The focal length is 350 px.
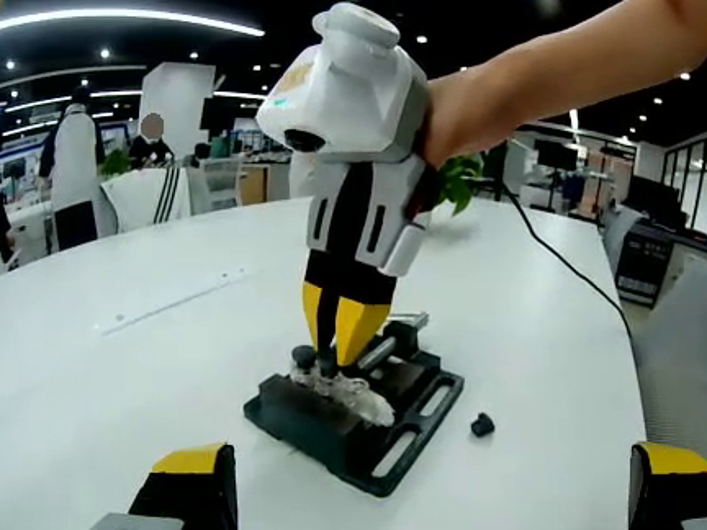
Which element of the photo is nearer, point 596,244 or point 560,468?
point 560,468

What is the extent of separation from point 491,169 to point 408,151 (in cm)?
208.4

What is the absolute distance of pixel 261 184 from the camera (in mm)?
4573

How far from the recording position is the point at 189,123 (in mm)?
5064

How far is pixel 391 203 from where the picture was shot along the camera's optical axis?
0.605ft

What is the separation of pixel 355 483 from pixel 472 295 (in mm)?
386

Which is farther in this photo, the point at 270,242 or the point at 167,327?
the point at 270,242

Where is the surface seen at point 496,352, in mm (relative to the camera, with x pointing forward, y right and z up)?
(355, 159, -98)

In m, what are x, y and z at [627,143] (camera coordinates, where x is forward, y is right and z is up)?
(4.798, 5.042, 2.567)

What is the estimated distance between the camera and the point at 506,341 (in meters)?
0.379

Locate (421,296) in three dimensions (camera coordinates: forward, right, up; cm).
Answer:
(49.8, 9.9, -4.6)

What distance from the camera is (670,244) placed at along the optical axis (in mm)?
1961

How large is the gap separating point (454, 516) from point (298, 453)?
0.382ft

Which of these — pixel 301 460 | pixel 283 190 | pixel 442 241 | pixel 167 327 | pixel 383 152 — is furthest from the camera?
pixel 283 190

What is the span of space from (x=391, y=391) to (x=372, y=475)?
0.068m

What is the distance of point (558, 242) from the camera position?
0.936 metres

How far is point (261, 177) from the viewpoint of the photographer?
4.552 meters

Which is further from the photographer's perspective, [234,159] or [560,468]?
[234,159]

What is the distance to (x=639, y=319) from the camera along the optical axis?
194.0cm

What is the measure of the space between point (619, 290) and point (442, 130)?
10.188 ft

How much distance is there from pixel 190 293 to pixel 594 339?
0.587 metres

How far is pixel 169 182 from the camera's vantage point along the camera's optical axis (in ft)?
3.382

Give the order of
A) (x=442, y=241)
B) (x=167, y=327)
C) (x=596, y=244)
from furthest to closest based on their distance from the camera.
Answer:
(x=596, y=244) → (x=442, y=241) → (x=167, y=327)
